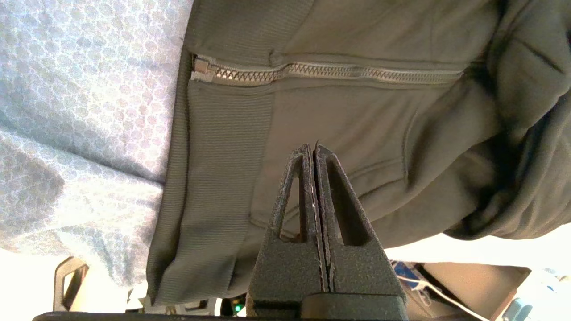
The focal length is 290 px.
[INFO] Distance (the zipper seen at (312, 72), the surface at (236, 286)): 19.9 cm
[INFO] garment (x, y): (357, 111)
